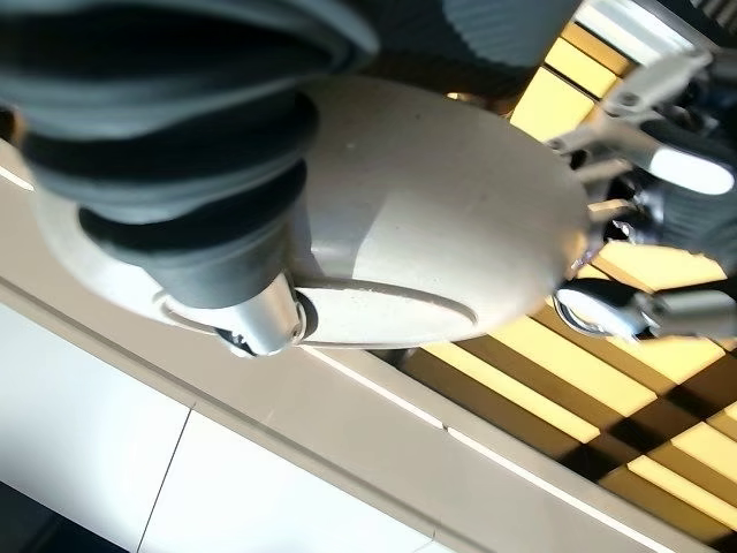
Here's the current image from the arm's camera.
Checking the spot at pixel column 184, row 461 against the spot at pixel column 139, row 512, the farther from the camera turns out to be the spot at pixel column 139, row 512.
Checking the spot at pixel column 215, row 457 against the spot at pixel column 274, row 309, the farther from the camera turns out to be the spot at pixel column 215, row 457.
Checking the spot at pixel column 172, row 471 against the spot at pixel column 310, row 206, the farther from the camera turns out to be the spot at pixel column 172, row 471.
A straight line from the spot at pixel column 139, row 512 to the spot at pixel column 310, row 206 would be 102 centimetres long.
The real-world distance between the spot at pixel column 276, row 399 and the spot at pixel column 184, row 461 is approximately 21 centimetres.
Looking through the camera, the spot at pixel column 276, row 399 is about 67 centimetres away.
